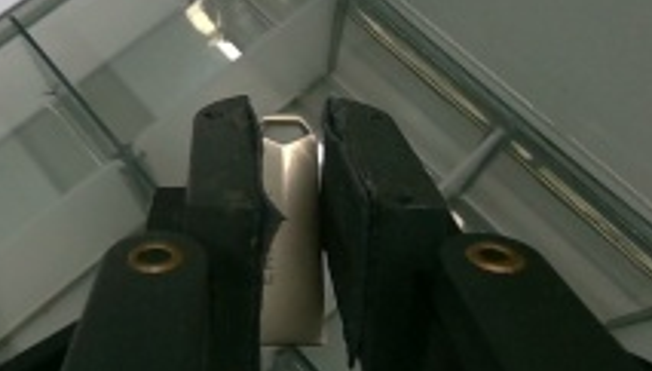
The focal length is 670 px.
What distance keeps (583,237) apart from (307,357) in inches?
2.97

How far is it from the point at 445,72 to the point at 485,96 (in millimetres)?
10

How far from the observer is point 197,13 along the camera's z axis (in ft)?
0.640

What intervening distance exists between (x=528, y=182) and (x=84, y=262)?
115mm

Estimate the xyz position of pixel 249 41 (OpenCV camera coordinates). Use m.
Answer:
(-0.023, -0.043, 0.194)

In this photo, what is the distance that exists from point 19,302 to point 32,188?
3.7cm

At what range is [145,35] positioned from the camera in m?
0.190

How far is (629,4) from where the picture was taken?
0.660ft

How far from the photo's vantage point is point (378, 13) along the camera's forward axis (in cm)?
15.7

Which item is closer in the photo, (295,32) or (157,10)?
(295,32)

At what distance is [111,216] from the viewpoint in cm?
15.1

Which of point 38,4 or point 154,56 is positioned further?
point 154,56

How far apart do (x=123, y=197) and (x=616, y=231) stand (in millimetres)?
107

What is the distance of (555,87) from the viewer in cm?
18.8

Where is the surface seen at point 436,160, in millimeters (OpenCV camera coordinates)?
(29, -7, 184)

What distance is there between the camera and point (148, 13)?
183mm

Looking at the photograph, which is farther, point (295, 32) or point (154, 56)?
point (154, 56)

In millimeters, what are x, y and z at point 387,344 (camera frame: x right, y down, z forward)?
(6, 17, 78)

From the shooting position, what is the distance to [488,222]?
0.591 feet

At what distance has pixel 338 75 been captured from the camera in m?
0.190
